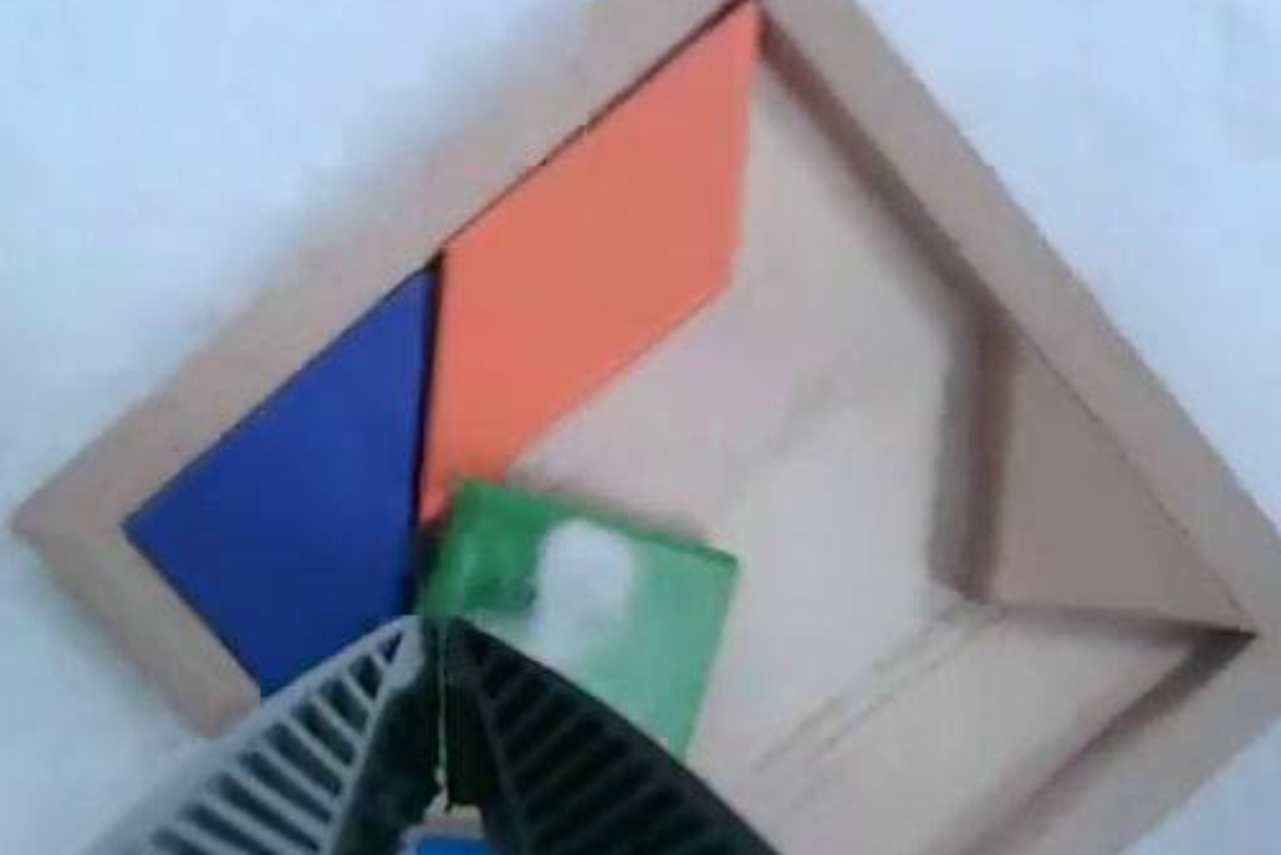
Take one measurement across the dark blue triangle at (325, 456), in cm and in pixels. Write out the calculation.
Real span ≈ 2.7 cm
Edges: (273, 395), (414, 560)
Span in the image = √((414 − 273)² + (560 − 395)²) = 217 px
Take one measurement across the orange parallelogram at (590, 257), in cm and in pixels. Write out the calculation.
Real span ≈ 2.6 cm
Edges: (524, 178), (660, 341)
Span in the image = √((660 − 524)² + (341 − 178)²) = 212 px
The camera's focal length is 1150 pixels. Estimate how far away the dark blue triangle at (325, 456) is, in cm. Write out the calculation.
Distance = focal length × real span ÷ span in the image = 1150 × 2.7 ÷ 217 = 14.3 cm
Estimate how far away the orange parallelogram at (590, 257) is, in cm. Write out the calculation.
Distance = focal length × real span ÷ span in the image = 1150 × 2.6 ÷ 212 = 14.1 cm
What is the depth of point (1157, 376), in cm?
15.0
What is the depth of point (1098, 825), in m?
0.15
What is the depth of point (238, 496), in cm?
14.1
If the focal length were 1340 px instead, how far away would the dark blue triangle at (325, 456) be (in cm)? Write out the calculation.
Distance = focal length × real span ÷ span in the image = 1340 × 2.7 ÷ 217 = 16.7 cm
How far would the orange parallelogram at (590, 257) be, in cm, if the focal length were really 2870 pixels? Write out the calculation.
Distance = focal length × real span ÷ span in the image = 2870 × 2.6 ÷ 212 = 35.2 cm
